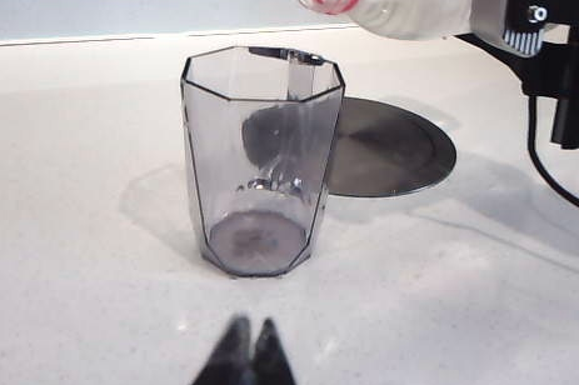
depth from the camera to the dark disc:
429 millimeters
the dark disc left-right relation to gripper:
right
